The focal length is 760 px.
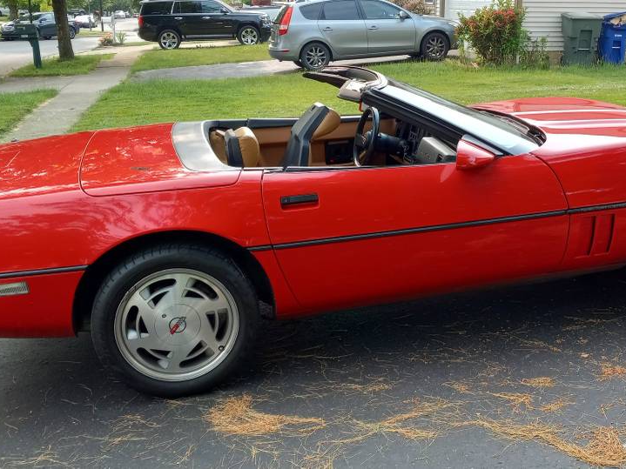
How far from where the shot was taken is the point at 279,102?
434 inches

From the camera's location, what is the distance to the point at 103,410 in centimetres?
326

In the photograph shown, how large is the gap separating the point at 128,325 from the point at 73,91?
11.4 m

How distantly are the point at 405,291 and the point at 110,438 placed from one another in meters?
1.37

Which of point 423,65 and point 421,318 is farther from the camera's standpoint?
point 423,65

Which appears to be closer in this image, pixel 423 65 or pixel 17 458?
pixel 17 458

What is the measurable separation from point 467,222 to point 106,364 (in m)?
1.79

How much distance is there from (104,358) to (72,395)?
0.27 meters

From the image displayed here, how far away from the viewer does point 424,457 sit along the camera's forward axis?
273cm

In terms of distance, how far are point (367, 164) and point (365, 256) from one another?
72cm

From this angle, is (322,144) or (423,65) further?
(423,65)

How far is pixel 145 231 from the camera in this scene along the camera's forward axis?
3.09 m

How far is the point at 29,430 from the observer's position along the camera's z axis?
3.15m

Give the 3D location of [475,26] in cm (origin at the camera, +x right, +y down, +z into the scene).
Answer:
(319, -409, 1461)

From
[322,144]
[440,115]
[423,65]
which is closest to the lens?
[440,115]

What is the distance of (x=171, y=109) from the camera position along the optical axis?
10765 mm

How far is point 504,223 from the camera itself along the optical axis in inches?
131

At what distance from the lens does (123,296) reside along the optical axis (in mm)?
3136

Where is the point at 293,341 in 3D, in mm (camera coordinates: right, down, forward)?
(-92, 533, 3786)

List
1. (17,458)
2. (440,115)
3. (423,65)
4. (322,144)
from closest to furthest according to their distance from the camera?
(17,458) → (440,115) → (322,144) → (423,65)

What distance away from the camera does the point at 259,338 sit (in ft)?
12.6

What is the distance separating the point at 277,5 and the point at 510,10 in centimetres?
3517

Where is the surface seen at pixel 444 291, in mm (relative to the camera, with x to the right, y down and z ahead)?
(609, 267, 3462)
